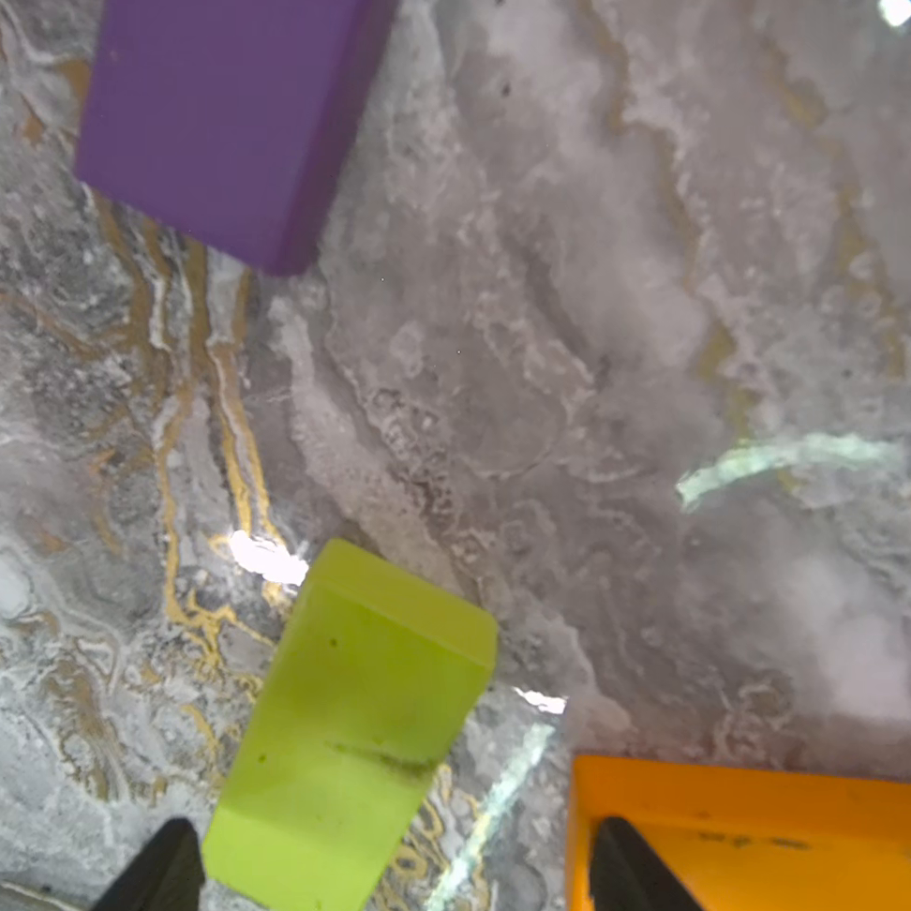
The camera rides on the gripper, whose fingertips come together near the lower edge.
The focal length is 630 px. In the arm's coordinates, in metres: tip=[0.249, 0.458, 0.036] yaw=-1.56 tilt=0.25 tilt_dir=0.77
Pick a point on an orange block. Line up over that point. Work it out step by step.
Orange block: pixel (898, 901)
Spot straight below the gripper: (398, 824)
Error right in the image ≈ 0.073 m
Error up in the image ≈ -0.003 m
Image right, in the arm's axes = (cos(yaw), sin(yaw)) = (cos(-1.56), sin(-1.56)) = (0.011, -1.000)
Image up, in the arm's axes = (-sin(yaw), cos(yaw)) = (1.000, 0.011)
Move = error right * image right + error up * image up = 0.073 * (0.011, -1.000) + (-0.003) * (1.000, 0.011) = (-0.002, -0.073) m
Target = tip + move = (0.249, 0.458) + (-0.002, -0.073) = (0.247, 0.385) m
Distance to move = sqrt((-0.002)^2 + (-0.073)^2) = 0.073 m
Already lined up (within 0.02 m)? 0.073 >= 0.02, so no
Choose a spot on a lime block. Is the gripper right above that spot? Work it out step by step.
Lime block: pixel (355, 736)
Spot straight below the gripper: (398, 824)
Error right in the image ≈ -0.006 m
Error up in the image ≈ 0.015 m
Image right, in the arm's axes = (cos(yaw), sin(yaw)) = (cos(-1.56), sin(-1.56)) = (0.011, -1.000)
Image up, in the arm's axes = (-sin(yaw), cos(yaw)) = (1.000, 0.011)
Move = error right * image right + error up * image up = -0.006 * (0.011, -1.000) + 0.015 * (1.000, 0.011) = (0.015, 0.006) m
Target = tip + move = (0.249, 0.458) + (0.015, 0.006) = (0.264, 0.464) m
Distance to move = sqrt(0.015^2 + 0.006^2) = 0.016 m
Lined up (within 0.02 m)? 0.016 < 0.02, so yes
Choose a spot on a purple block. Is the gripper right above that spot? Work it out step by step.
Purple block: pixel (226, 91)
Spot straight below the gripper: (398, 824)
Error right in the image ≈ -0.020 m
Error up in the image ≈ 0.096 m
Image right, in the arm's axes = (cos(yaw), sin(yaw)) = (cos(-1.56), sin(-1.56)) = (0.011, -1.000)
Image up, in the arm's axes = (-sin(yaw), cos(yaw)) = (1.000, 0.011)
Move = error right * image right + error up * image up = -0.020 * (0.011, -1.000) + 0.096 * (1.000, 0.011) = (0.096, 0.021) m
Target = tip + move = (0.249, 0.458) + (0.096, 0.021) = (0.345, 0.479) m
Distance to move = sqrt(0.096^2 + 0.021^2) = 0.098 m
Lined up (within 0.02 m)? 0.098 >= 0.02, so no
